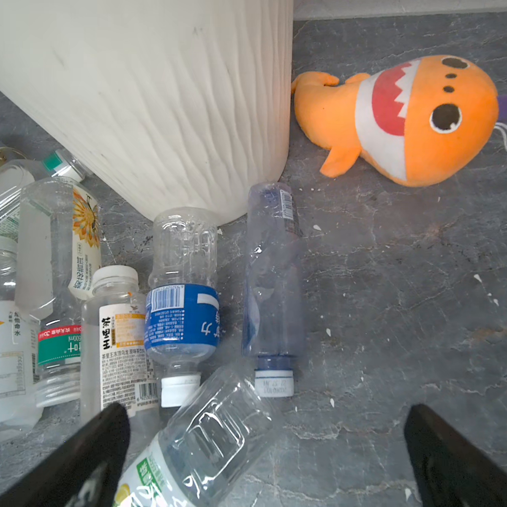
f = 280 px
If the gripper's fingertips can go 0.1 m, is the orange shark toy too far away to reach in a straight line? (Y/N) Y
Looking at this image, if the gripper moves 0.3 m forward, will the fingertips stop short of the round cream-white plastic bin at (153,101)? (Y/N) N
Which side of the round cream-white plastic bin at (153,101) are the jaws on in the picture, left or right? Right
